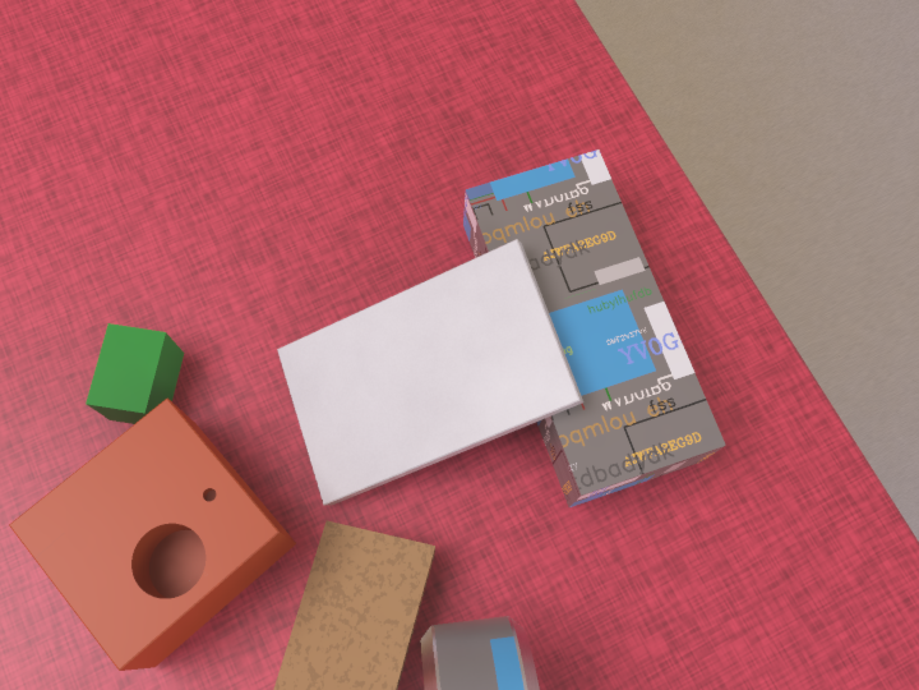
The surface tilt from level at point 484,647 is 53°.
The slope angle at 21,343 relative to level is 0°.
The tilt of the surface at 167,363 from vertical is 0°.
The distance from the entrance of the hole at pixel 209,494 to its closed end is 0.5 cm.
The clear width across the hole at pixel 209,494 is 0.5 cm.
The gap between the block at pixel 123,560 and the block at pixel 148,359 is 0.6 cm.
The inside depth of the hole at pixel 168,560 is 2.1 cm.
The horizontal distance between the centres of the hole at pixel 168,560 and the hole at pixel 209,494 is 2.6 cm.
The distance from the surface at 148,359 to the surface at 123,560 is 7.9 cm.
